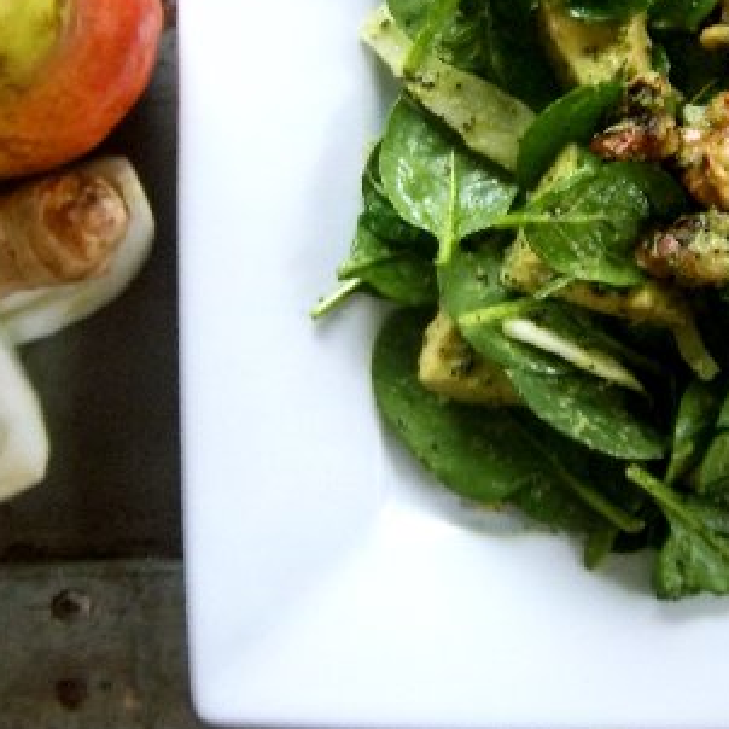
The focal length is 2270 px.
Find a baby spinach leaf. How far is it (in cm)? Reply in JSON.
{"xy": [476, 438], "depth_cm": 49.1}
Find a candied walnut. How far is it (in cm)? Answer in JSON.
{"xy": [713, 153], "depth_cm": 47.0}
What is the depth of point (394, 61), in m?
0.50
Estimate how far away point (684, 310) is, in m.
0.48
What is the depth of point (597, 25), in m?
0.48
